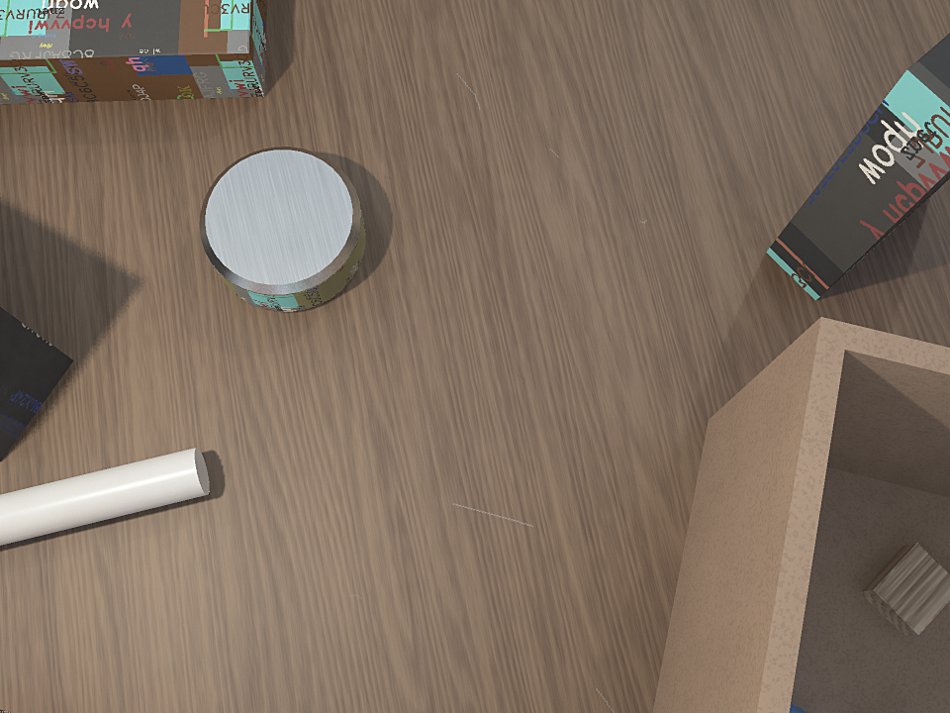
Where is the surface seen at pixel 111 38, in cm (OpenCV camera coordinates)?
(-19.7, -17.2, 52.8)

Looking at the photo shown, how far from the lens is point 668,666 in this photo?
0.467 m

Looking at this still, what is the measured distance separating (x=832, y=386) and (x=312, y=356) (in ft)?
0.916

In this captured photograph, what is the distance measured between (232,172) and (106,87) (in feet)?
0.340

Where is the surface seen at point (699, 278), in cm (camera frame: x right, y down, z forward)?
(12.4, -4.3, 54.1)

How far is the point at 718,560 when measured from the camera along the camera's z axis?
0.419m

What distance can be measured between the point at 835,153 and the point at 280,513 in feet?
1.218

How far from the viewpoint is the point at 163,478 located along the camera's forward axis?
481 mm

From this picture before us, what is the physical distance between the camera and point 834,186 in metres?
0.456

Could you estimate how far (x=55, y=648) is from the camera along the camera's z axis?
1.582 ft

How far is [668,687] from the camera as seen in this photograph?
0.456 m

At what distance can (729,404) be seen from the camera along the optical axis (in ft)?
1.558

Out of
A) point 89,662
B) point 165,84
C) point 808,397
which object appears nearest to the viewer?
point 808,397

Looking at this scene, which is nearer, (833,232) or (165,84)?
(833,232)

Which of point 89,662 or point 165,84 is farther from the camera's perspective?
point 165,84

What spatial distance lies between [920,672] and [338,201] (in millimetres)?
377

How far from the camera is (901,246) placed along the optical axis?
1.799 feet
